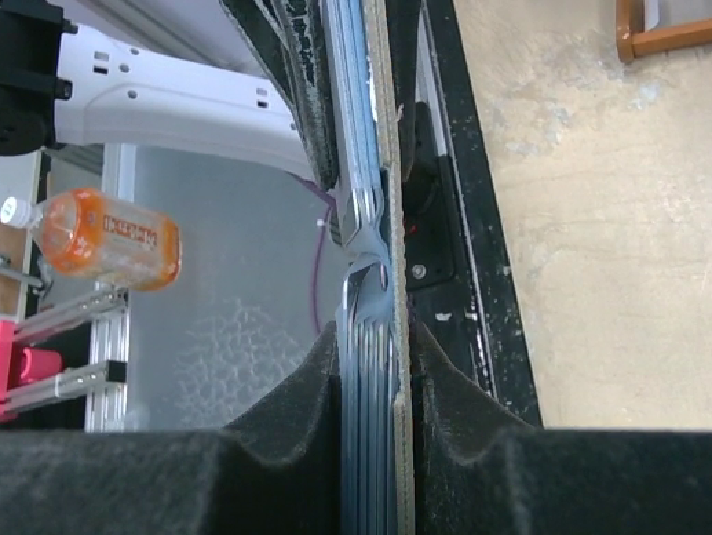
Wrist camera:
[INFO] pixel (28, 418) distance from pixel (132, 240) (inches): 16.7
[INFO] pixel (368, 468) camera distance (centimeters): 9.5
